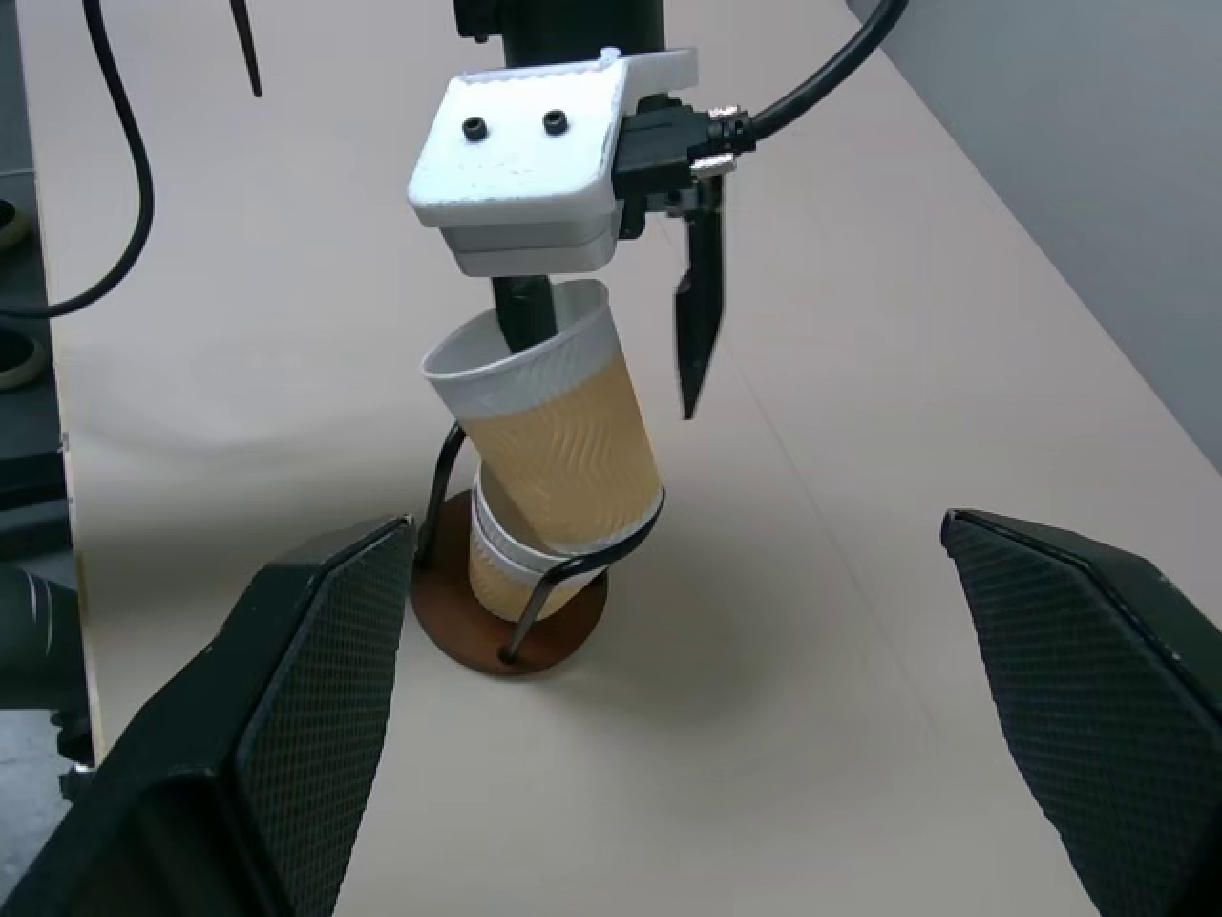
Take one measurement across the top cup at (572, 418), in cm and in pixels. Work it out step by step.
Real span ≈ 6.0 cm
Edges: (479, 453), (635, 395)
Apparent span = √((635 - 479)² + (453 - 395)²) = 166 px
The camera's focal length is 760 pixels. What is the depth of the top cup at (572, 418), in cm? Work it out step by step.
Depth = focal length × real span / apparent span = 760 × 6.0 / 166 = 27.5 cm
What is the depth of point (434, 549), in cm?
38.7
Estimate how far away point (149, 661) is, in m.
0.34
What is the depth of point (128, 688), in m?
0.33
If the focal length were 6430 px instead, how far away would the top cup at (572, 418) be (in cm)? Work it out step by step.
Depth = focal length × real span / apparent span = 6430 × 6.0 / 166 = 232.4 cm
